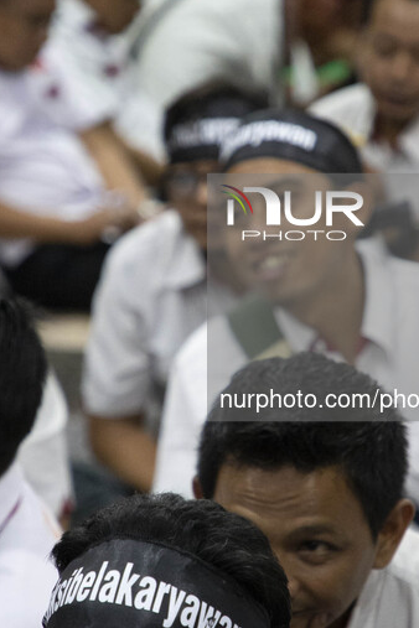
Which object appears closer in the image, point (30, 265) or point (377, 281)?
point (377, 281)

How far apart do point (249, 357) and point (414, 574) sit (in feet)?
1.01

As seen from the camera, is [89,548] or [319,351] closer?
[89,548]

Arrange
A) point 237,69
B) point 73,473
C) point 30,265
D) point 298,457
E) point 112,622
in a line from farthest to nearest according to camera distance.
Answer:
1. point 237,69
2. point 30,265
3. point 73,473
4. point 298,457
5. point 112,622

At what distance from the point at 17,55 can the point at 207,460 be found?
5.21 meters

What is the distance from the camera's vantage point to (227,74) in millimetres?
9604

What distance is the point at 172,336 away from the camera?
5645 mm

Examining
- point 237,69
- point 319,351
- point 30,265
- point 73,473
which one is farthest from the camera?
point 237,69

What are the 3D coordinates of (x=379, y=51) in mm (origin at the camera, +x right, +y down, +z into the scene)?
(394, -607, 6273)

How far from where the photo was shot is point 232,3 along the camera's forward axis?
968 cm

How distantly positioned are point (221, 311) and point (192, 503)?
792mm

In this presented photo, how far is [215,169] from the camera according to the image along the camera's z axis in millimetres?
5440

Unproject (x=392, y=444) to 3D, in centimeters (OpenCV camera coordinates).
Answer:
(19, 13, 279)

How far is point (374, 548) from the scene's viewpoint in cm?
279

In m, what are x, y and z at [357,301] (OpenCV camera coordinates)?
(0.19, -0.02, 3.56)

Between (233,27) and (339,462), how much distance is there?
23.2 feet

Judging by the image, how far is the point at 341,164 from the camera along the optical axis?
370 cm

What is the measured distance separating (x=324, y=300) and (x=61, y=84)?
203 inches

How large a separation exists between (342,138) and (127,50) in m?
5.78

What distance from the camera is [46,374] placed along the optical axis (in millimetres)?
3401

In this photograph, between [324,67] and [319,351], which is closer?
[319,351]

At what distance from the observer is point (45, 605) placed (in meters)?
2.95

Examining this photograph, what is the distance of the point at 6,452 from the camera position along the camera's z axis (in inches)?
126
